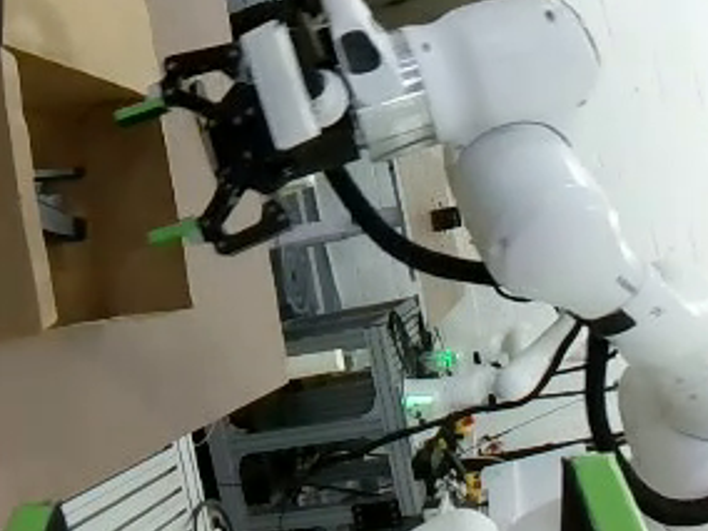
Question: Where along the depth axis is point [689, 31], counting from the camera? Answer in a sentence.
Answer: The camera sees point [689, 31] at a depth of 152.9 in.

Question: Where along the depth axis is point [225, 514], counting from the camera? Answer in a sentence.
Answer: The camera sees point [225, 514] at a depth of 107.8 in.

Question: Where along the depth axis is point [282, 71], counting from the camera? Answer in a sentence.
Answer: The camera sees point [282, 71] at a depth of 21.0 in.

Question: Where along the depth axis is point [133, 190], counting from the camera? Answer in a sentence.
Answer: The camera sees point [133, 190] at a depth of 29.9 in.

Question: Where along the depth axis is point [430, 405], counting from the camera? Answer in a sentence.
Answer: The camera sees point [430, 405] at a depth of 106.1 in.

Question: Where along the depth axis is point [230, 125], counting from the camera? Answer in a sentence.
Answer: The camera sees point [230, 125] at a depth of 24.2 in.

